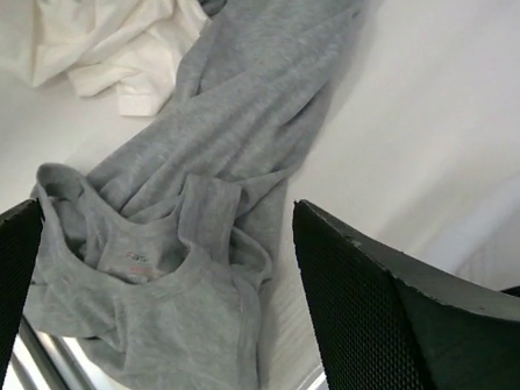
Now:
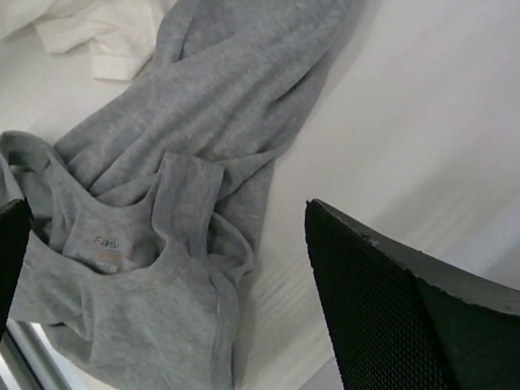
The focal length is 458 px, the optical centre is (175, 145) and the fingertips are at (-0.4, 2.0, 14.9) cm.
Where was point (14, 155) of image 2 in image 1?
[51, 186]
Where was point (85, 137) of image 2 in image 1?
[114, 168]
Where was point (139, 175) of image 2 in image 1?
[164, 197]
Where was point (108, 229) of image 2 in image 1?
[138, 245]
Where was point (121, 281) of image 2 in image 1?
[151, 289]
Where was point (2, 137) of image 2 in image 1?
[40, 170]
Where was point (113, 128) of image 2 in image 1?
[139, 158]
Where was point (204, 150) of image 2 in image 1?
[222, 172]
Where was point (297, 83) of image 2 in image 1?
[303, 108]
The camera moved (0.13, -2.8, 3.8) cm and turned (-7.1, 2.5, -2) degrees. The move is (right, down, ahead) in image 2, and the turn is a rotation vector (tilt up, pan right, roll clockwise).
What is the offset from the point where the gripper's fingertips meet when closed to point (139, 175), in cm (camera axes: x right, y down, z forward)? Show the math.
Same point in image 1: (164, 197)
Lens distortion: small
Corrected for the turn = (164, 197) rotated by (7.1, -2.5, 2) degrees = (143, 139)
Shift in y = 139 − 175 = -36 px
Pixels from centre = 139 − 145 = -6 px
Depth = (focal length × move down − pixels from centre × move ahead) ÷ shift = (458 × (-2.8) − (-6) × 3.8) ÷ (-36) = (-1282.4 − (-22.8)) ÷ (-36) = -1259.6 ÷ (-36) = 35.0 cm
Right of the camera = (x − centre x) × depth ÷ focal length = (139 − 175) × 35.0 ÷ 458 = -2.8 cm
Down from the camera = (y − centre y) × depth ÷ focal length = (175 − 145) × 35.0 ÷ 458 = 2.3 cm
Offset = (right, down, depth) − fingertips = (-2.8, 2.3, 35.0) − (-0.4, 2.0, 14.9) = (-2.4, 0.3, 20.1) cm
Would the fingertips close on that exact spot? no
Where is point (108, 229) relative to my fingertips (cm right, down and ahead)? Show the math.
Same point in image 1: (138, 245)
Lens distortion: small
Corrected for the turn = (138, 245) rotated by (7.1, -2.5, 2) degrees = (116, 185)
Shift in y = 185 − 229 = -44 px
Pixels from centre = 185 − 145 = 40 px
Depth = (focal length × move down − pixels from centre × move ahead) ÷ shift = (458 × (-2.8) − 40 × 3.8) ÷ (-44) = (-1282.4 − 152) ÷ (-44) = -1434.4 ÷ (-44) = 32.6 cm
Right of the camera = (x − centre x) × depth ÷ focal length = (108 − 175) × 32.6 ÷ 458 = -4.8 cm
Down from the camera = (y − centre y) × depth ÷ focal length = (229 − 145) × 32.6 ÷ 458 = 6.0 cm
Offset = (right, down, depth) − fingertips = (-4.8, 6.0, 32.6) − (-0.4, 2.0, 14.9) = (-4.4, 4.0, 17.7) cm
Would the fingertips close on that exact spot? no
